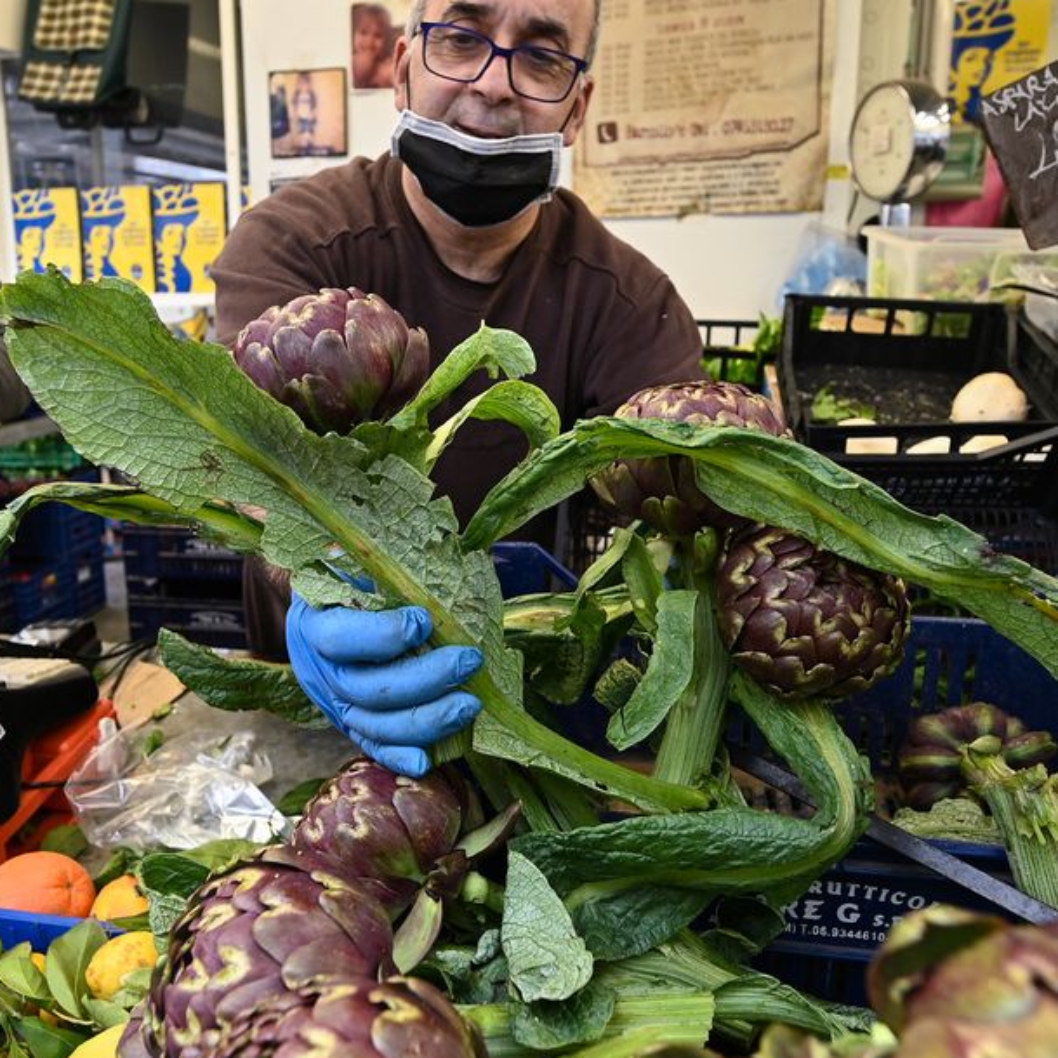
Could you estimate how far the plastic bag at (174, 791) is from the camera? In inches, please.
41.8 in
Who's closer to the camera, the blue latex glove at (383, 678) or the blue plastic crate at (1043, 702)?
the blue latex glove
